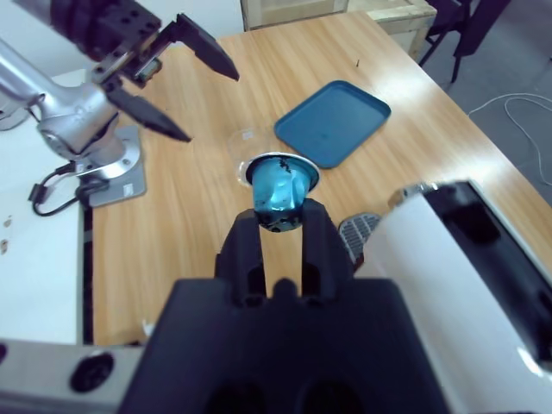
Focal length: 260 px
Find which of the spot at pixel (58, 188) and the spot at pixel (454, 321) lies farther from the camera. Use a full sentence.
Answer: Of the spot at pixel (58, 188) and the spot at pixel (454, 321), the one with the larger depth is the spot at pixel (58, 188).
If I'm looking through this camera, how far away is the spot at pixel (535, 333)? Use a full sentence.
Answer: Measured from the camera, the spot at pixel (535, 333) is 0.170 m away.
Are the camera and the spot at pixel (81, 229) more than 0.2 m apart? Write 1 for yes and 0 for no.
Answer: 1
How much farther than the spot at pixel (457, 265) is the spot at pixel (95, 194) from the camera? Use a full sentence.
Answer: Taking the spot at pixel (457, 265) as the reference, the spot at pixel (95, 194) is farther away by 0.272 m.
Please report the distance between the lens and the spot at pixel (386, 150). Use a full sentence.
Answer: In this image, the depth of the spot at pixel (386, 150) is roughly 0.530 m.
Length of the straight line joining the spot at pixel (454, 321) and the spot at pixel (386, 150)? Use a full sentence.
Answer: The distance from the spot at pixel (454, 321) to the spot at pixel (386, 150) is 0.406 m.
